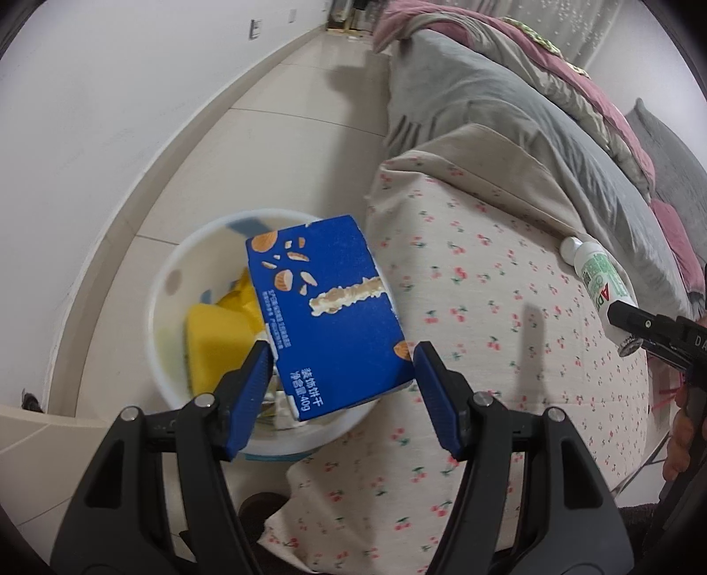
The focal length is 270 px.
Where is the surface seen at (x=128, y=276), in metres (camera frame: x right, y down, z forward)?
(-0.454, -0.007, 0.447)

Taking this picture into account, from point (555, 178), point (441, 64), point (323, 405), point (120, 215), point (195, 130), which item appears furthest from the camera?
point (195, 130)

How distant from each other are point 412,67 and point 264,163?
0.493m

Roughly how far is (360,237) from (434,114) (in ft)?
1.040

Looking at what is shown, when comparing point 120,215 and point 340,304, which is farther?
point 120,215

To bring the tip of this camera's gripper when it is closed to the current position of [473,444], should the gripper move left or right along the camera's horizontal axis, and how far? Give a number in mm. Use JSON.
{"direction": "right", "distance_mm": 38}

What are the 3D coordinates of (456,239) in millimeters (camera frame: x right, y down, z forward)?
(107, -38, 240)

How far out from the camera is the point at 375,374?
109mm

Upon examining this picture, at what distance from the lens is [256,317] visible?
255 millimetres

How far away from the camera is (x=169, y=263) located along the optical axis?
174mm

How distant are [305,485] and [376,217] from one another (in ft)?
0.952

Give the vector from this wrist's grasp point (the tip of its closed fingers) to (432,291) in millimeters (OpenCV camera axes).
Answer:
(70, -25, 75)

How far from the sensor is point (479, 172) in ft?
0.811

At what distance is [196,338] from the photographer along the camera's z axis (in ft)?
0.618

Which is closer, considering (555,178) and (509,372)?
(509,372)

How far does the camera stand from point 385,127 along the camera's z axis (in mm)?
865

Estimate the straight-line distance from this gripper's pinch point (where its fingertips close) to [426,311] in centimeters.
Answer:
9.2

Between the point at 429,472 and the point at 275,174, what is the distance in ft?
2.238

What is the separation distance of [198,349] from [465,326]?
0.690ft

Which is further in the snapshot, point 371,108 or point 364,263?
point 371,108

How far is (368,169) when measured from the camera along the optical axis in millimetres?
726

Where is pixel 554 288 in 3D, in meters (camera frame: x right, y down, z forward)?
(0.252, 0.010, 0.252)

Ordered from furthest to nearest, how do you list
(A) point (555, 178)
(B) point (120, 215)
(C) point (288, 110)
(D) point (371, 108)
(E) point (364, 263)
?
(D) point (371, 108) > (C) point (288, 110) > (B) point (120, 215) > (A) point (555, 178) > (E) point (364, 263)

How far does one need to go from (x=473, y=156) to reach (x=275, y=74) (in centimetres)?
113.7

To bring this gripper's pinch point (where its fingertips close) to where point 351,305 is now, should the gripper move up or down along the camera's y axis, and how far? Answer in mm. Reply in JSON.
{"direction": "up", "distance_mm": 23}

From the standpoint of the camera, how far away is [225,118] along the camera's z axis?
726 mm

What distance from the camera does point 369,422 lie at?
179 mm
